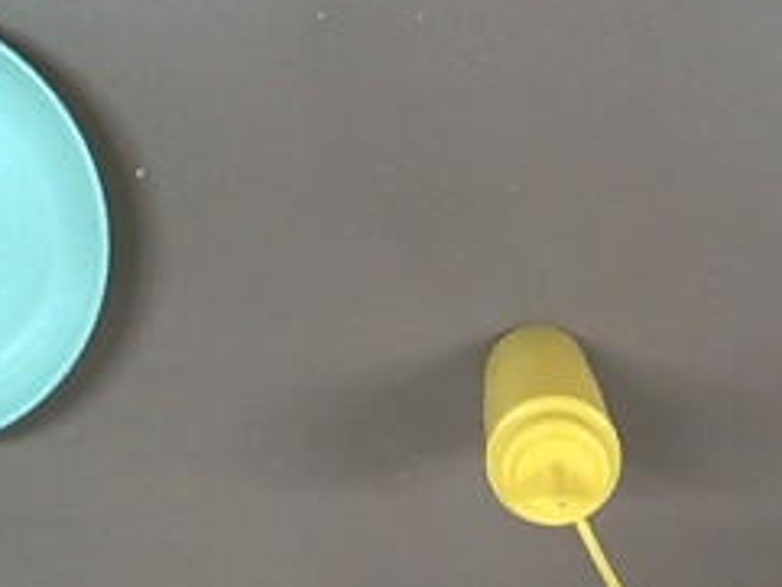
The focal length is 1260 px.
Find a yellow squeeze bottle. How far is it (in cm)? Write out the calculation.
Position in the image: (556, 458)
Edges: (511, 508), (616, 484)
Span in the image = sqrt((616 - 511)**2 + (508 - 484)**2) = 108 px
Physical span ~ 3.7 cm
Depth = focal length * physical span / span in the image = 1260 * 3.7 / 108 = 43.2 cm
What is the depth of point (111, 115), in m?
0.549
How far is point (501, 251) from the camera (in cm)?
56.4
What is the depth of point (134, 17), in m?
0.540
